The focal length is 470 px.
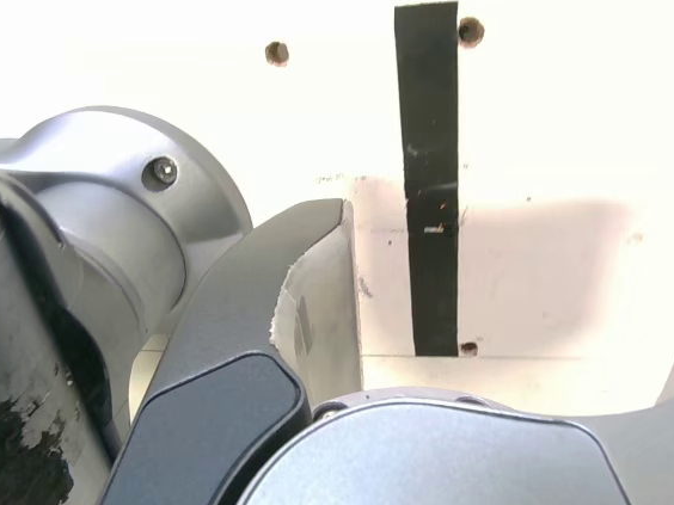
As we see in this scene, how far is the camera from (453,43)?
0.490 ft

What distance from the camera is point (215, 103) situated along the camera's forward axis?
0.171 meters

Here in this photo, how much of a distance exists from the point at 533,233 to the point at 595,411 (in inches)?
4.27

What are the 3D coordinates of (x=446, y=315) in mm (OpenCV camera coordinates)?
(49, 28, 207)

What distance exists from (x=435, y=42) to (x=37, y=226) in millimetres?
126

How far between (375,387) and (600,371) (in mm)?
106

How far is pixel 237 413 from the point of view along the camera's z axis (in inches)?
2.61

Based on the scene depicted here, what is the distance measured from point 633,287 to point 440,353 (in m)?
0.087

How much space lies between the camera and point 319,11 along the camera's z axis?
0.150 meters

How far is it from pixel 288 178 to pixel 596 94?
11.2cm

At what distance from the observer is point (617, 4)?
0.137 metres

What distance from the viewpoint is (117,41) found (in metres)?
0.164

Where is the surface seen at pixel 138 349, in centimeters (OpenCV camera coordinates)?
(-6.7, 3.2, 15.8)

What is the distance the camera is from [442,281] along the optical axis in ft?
0.649

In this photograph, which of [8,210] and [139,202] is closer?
[8,210]

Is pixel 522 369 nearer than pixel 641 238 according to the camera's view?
No

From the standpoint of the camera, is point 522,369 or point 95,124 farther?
point 522,369

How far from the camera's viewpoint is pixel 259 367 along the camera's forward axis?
0.072 metres

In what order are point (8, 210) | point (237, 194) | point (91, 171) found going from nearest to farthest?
point (8, 210) < point (91, 171) < point (237, 194)

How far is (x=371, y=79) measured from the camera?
159 millimetres

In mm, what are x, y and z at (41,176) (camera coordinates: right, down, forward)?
(-104, -27, 166)

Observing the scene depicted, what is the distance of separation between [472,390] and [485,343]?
0.105ft

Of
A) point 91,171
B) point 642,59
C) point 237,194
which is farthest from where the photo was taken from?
point 237,194
